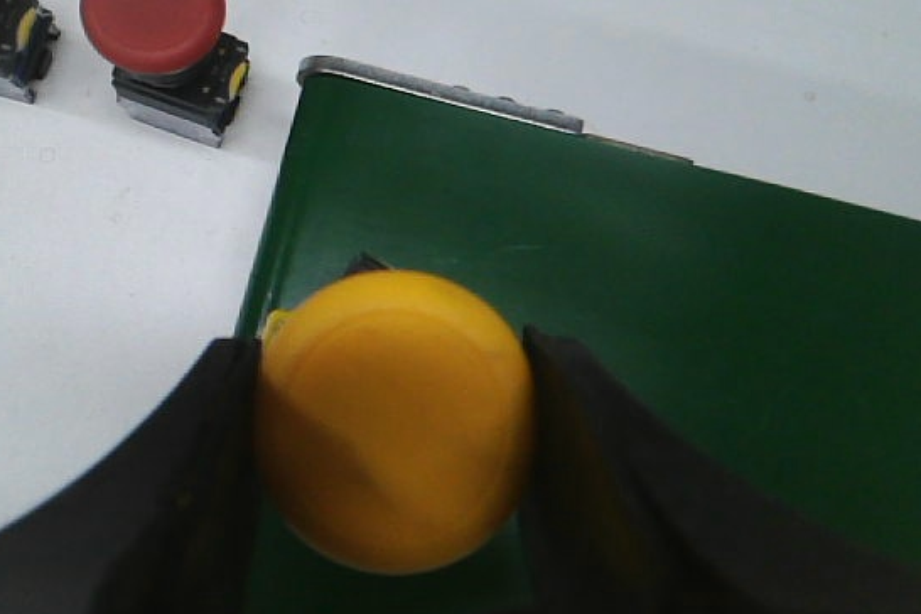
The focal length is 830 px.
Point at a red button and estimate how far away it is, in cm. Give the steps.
Pixel: (152, 5)
Edges: (81, 7), (225, 7)
Size in the image = 225 - 81 = 144 px
Real size ≈ 3.7 cm
Distance from the camera = focal length × real size / size in the image = 830 × 3.7 / 144 = 21.3 cm
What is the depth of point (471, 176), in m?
0.23
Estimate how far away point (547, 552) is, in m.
0.11
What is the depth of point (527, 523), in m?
0.12
